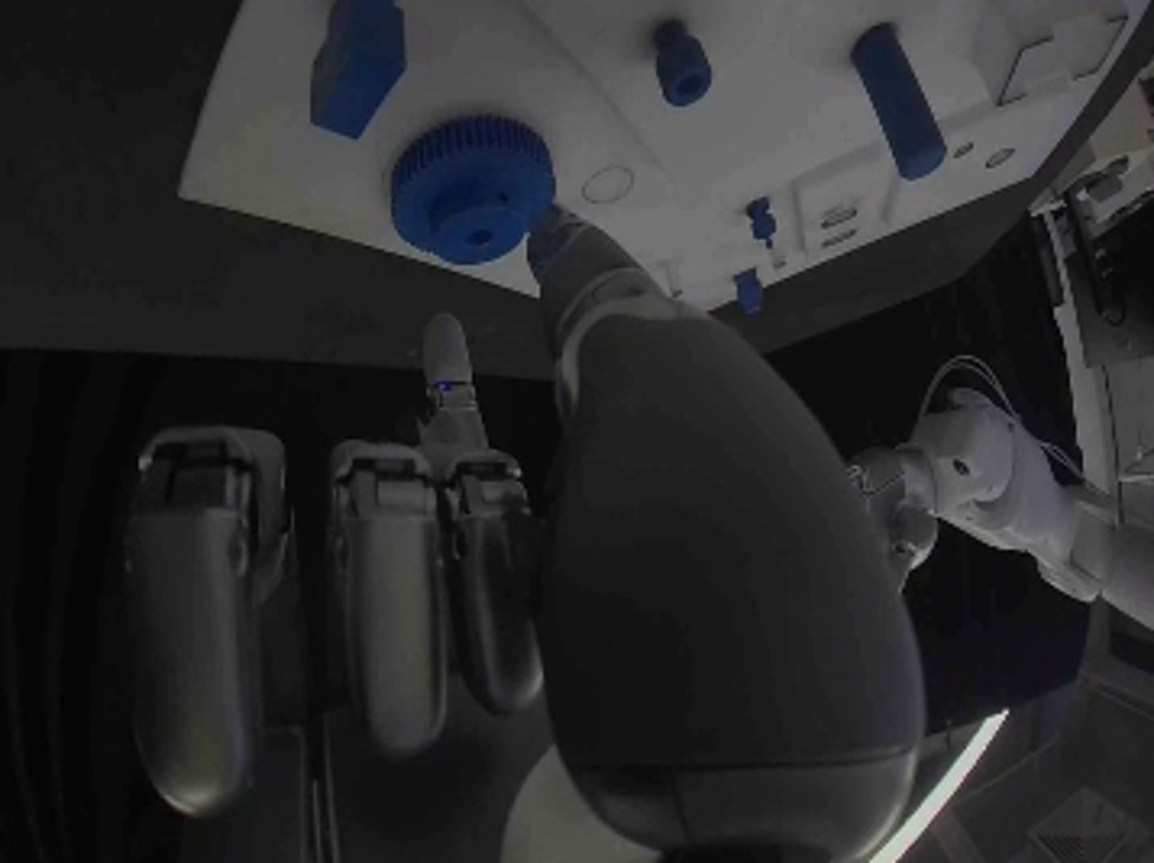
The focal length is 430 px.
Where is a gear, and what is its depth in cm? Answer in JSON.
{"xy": [470, 182], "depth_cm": 13.2}
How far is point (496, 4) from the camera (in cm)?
9.1
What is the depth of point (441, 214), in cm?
13.7
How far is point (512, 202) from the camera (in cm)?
14.1
